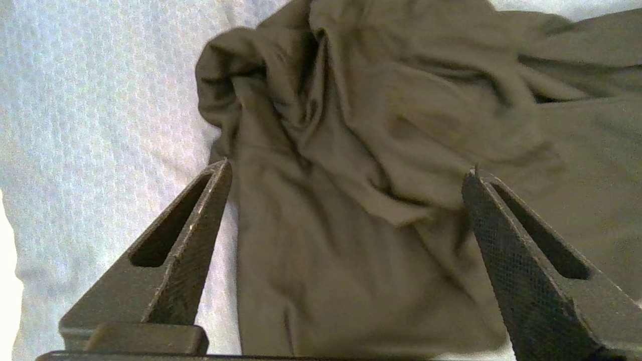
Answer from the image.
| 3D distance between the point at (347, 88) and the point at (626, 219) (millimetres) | 226 |
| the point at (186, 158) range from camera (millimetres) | 225 |
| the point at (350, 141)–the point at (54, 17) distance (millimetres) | 223 |
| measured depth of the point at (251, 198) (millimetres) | 213 |
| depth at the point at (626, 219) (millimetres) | 236 |
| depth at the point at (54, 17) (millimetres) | 223 |
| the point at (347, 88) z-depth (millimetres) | 214 |
